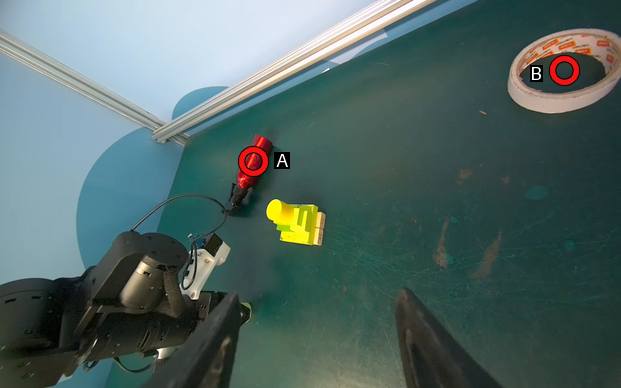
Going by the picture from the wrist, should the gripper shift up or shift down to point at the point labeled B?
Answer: It has to go up to point at the point labeled B.
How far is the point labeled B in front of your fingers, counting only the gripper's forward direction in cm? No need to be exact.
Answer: 23 centimeters from the fingertips.
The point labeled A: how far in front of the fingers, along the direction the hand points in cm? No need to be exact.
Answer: Around 39 centimeters forward.
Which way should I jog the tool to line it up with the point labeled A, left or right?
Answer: Going by the photo, left.
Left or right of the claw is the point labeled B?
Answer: The point labeled B? right.
